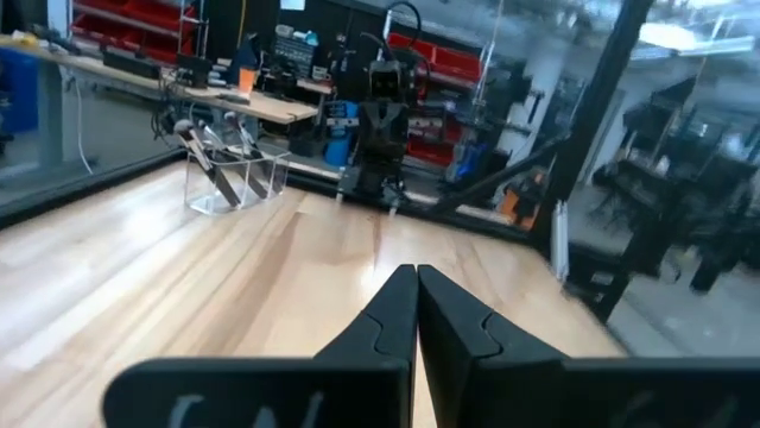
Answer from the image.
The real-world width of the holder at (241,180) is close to 10.0 cm.
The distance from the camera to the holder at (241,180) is 59.2 cm.
